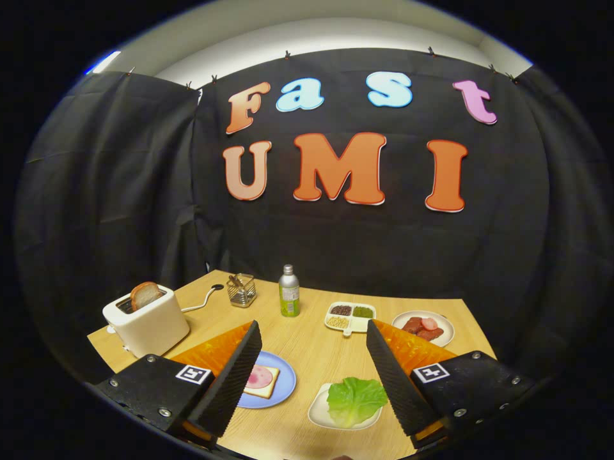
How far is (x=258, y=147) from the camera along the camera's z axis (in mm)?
887

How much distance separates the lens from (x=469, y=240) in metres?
0.610

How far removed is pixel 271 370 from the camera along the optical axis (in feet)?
1.135

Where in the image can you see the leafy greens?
(356, 399)

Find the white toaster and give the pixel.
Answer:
(147,326)

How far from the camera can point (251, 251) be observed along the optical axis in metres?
1.039

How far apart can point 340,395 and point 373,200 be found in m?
0.695

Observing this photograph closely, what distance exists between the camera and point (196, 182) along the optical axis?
1.121 meters

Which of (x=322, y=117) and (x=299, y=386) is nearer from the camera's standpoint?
(x=299, y=386)

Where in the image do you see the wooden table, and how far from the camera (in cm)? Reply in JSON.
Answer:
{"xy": [310, 348], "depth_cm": 45.5}

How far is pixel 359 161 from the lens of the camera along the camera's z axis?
72.4 cm

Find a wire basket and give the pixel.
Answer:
(240, 294)

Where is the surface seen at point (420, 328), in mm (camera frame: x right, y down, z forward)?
(306, 305, 448)

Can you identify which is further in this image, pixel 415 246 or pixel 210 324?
pixel 415 246

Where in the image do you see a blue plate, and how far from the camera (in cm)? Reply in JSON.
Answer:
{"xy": [283, 383], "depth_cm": 31.5}

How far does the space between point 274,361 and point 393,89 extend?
1106 mm

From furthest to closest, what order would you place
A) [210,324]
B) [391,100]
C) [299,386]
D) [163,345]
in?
[391,100] → [210,324] → [163,345] → [299,386]

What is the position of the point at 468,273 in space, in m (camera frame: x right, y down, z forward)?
(0.629, 0.190, 0.626)

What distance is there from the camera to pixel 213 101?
3.254 feet

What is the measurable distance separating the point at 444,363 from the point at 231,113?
4.229ft

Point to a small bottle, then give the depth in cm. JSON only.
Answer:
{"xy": [288, 291], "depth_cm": 59.2}

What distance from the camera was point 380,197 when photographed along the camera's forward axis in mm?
724

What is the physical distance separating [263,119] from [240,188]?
0.412 meters
